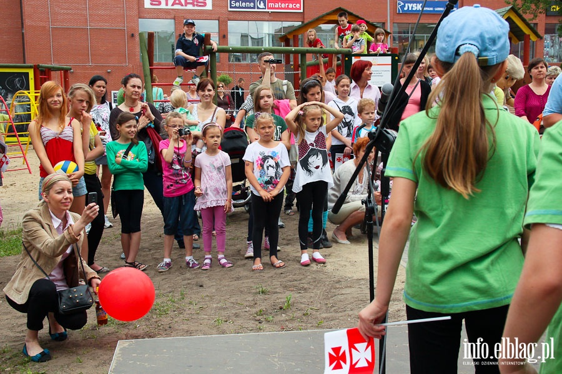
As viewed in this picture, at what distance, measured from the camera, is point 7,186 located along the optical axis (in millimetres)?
12453

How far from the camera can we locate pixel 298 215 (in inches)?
352

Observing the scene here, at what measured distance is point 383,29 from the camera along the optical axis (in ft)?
41.9

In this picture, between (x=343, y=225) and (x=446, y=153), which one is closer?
(x=446, y=153)

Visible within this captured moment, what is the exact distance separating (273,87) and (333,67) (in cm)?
374

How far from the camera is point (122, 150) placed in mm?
6117

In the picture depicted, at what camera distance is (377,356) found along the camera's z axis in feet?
12.5

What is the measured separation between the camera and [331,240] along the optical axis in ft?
24.5

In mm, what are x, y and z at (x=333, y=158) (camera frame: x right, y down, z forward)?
(726, -391, 8102)

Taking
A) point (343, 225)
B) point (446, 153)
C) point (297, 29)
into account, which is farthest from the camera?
point (297, 29)

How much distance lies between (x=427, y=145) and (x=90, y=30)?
37950mm

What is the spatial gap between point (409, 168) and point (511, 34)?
16.2 meters

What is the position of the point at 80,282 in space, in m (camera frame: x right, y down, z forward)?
(-1.51, 0.72, 4.40)

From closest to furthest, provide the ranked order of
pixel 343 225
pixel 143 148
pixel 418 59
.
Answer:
pixel 418 59, pixel 143 148, pixel 343 225

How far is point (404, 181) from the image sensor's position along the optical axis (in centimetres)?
193

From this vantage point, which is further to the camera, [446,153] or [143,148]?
[143,148]

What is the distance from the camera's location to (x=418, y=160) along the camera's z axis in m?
1.90

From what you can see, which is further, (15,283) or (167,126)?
(167,126)

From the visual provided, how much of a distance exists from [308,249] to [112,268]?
7.48ft

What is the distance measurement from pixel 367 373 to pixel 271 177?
161 inches

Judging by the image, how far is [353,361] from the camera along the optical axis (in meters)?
2.16

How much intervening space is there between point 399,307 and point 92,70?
35.4 metres

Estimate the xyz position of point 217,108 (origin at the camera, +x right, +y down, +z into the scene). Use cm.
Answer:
(-81, -100, 743)
